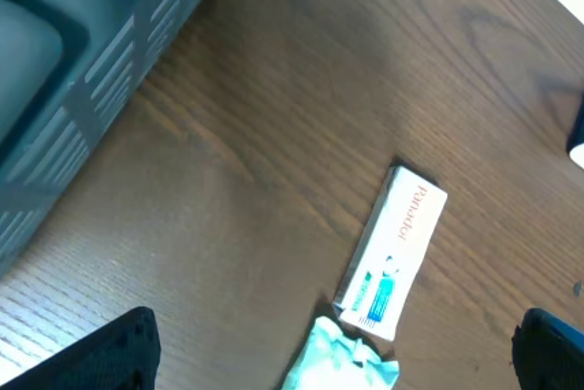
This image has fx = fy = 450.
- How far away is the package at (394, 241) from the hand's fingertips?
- 10.3 in
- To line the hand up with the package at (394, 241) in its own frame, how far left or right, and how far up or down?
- 1.9 in to the right, then 5.1 in down
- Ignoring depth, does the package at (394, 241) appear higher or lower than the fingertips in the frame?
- higher
